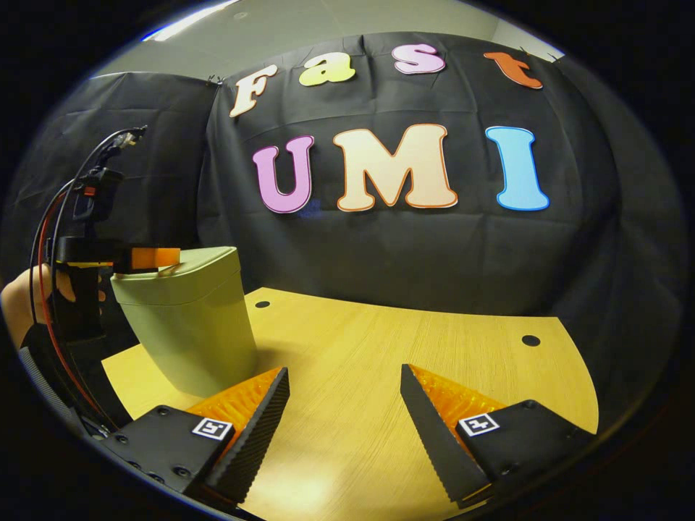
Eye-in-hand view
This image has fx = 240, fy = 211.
Question: From the camera's point of view, is the surface at (x=493, y=344) or the surface at (x=206, y=335) farther away?
Answer: the surface at (x=493, y=344)

Question: What's the camera's distance to the surface at (x=344, y=218)?
Answer: about 0.733 m

Question: Please compare the surface at (x=469, y=333) and the surface at (x=338, y=436) and say which is nearer to the camera.
Answer: the surface at (x=338, y=436)

Question: Let me know whether the surface at (x=494, y=194) is farther from the camera than 0.2 m. Answer yes or no.
Answer: yes

